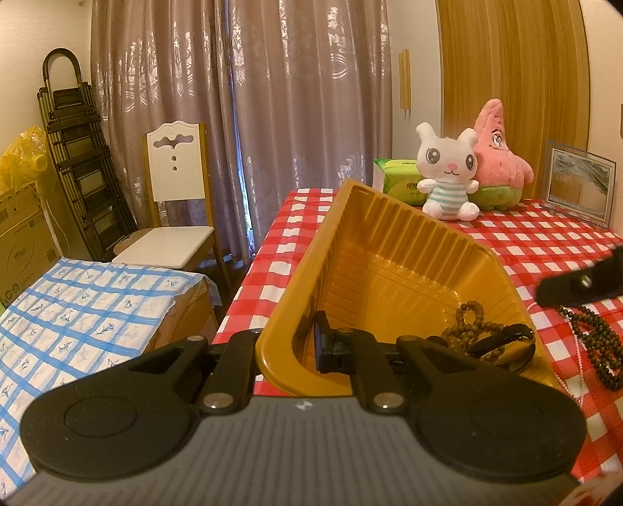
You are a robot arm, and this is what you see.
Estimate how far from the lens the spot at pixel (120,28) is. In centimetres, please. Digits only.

119.4

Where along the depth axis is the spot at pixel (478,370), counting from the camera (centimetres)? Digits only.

6.5

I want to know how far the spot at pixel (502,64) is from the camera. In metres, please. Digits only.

0.476

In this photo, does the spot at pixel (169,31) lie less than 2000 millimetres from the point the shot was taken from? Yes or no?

yes

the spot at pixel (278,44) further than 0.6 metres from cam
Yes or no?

yes

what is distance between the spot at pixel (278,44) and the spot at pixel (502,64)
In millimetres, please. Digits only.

1154

